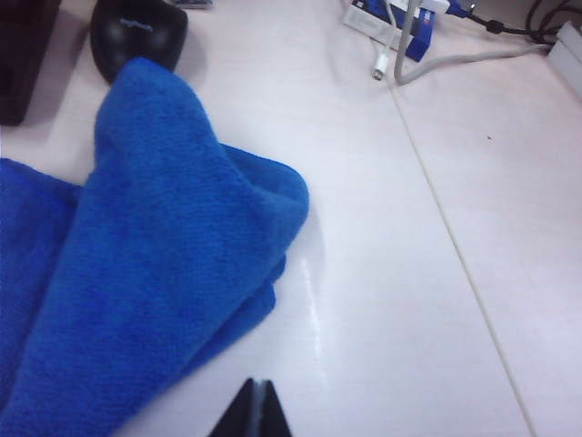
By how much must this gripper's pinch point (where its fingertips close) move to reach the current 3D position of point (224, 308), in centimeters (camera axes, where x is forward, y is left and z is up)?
(7.4, 2.1, 0.2)

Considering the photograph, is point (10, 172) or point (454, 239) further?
point (454, 239)

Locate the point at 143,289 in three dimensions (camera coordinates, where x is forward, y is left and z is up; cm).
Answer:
(16.2, 6.1, -2.7)

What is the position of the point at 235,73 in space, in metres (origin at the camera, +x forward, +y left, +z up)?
(0.334, 0.051, 0.118)

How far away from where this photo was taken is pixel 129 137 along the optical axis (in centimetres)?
17.5

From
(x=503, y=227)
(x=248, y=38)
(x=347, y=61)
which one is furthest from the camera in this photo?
(x=347, y=61)

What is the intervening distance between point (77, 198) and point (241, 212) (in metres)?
0.089

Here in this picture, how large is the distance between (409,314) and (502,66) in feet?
1.419

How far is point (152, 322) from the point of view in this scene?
0.159m

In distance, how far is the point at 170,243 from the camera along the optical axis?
163 mm

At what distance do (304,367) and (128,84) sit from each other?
0.505 ft

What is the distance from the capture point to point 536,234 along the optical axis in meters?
0.333

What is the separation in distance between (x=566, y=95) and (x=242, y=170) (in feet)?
1.654

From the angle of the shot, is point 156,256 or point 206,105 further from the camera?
point 206,105

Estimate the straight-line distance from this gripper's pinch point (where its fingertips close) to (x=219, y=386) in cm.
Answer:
10.0

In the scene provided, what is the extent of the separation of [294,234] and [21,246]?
12.2 centimetres

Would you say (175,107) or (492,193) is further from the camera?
(492,193)

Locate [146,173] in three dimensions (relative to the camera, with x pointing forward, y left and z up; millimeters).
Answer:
(168, 62, 19)

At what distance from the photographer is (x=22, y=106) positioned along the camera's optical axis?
227 millimetres

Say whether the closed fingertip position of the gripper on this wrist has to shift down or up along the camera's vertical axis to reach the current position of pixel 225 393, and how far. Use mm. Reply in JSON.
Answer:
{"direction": "down", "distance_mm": 39}

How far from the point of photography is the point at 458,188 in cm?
33.6

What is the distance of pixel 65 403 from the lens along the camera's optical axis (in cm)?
14.0

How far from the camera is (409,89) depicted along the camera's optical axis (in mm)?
413

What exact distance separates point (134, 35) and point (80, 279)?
17.9 cm

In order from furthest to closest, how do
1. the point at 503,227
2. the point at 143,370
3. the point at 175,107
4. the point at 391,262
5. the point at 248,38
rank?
the point at 248,38, the point at 503,227, the point at 391,262, the point at 175,107, the point at 143,370

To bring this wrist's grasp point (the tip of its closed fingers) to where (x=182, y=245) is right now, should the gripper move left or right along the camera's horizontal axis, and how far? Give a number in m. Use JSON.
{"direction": "left", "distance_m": 0.036}

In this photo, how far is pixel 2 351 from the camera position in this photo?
15.5cm
